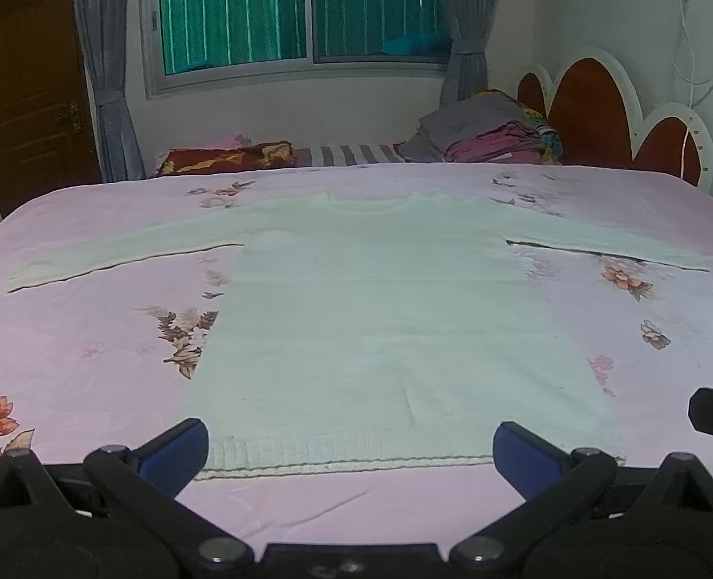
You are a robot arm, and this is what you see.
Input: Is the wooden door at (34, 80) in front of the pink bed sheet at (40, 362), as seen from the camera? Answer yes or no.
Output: no
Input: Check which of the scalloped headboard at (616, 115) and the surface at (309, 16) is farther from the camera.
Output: the surface at (309, 16)
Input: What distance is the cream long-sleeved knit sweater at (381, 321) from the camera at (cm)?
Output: 42.7 cm
